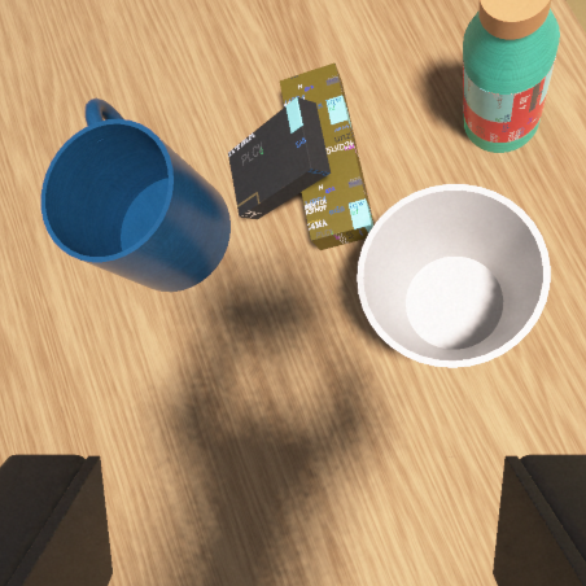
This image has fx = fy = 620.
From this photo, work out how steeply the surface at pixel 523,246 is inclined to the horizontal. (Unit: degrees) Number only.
80
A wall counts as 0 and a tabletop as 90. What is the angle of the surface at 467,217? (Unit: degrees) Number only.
10
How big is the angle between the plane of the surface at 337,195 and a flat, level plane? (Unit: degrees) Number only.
0
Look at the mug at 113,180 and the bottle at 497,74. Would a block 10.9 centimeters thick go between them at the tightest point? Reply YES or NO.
YES.
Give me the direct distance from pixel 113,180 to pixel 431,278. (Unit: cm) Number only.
21.2
